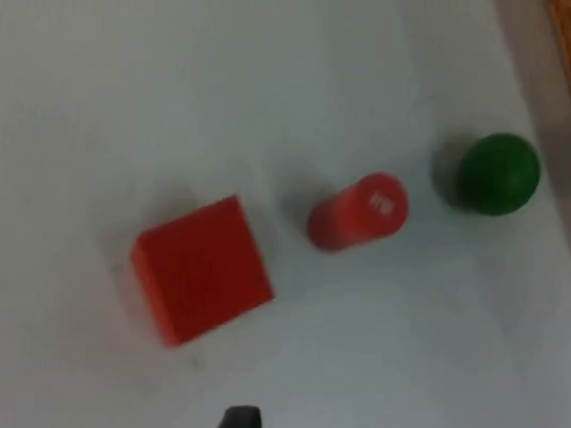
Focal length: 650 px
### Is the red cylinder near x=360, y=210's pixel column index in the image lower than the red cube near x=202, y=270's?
no

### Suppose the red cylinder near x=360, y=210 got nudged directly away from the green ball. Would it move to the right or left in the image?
left

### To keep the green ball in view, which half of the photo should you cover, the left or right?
left

